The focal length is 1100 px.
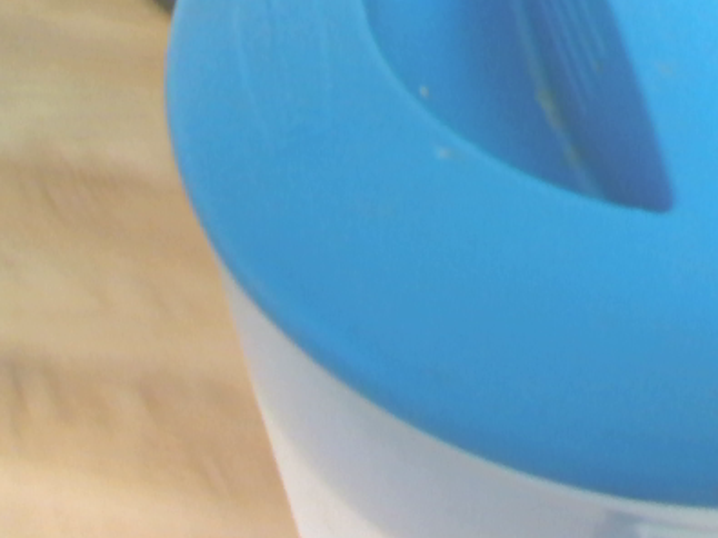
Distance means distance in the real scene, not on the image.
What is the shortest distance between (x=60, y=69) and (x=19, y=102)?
2.6 centimetres

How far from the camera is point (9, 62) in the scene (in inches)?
20.98

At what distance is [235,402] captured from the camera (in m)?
0.43

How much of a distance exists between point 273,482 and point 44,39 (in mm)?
260

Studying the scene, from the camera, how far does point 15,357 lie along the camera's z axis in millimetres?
442

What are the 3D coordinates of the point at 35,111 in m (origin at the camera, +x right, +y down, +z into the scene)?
(-0.148, -0.072, 0.514)

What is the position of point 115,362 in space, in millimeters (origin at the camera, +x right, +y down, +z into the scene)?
(-94, 36, 438)

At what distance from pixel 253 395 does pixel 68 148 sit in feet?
0.51

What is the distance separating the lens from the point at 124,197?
48.4cm

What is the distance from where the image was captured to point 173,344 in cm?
44.1

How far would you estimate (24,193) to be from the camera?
0.49 meters

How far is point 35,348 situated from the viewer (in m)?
0.44

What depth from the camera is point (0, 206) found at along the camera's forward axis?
484 millimetres

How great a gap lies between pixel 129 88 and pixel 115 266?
101 mm

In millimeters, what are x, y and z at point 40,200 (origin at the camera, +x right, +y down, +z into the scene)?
(-136, -30, 484)

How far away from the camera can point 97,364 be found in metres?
0.44

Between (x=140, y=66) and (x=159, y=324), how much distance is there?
0.15 m
